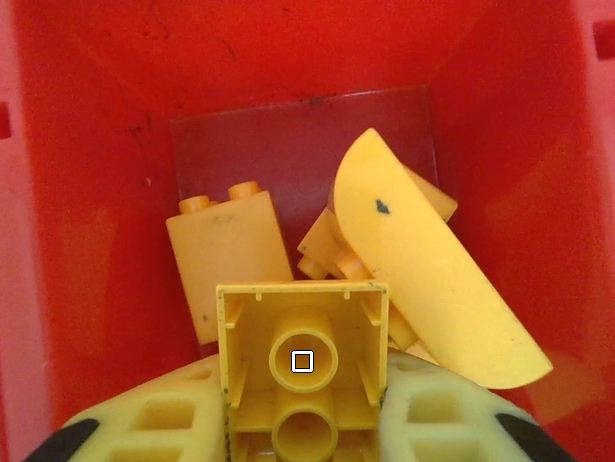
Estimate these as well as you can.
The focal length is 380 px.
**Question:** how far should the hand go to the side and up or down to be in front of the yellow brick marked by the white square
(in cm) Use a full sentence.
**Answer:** The horizontal and vertical correction to target the yellow brick marked by the white square is 0.1 centimeters to the left and 1.2 centimeters up.

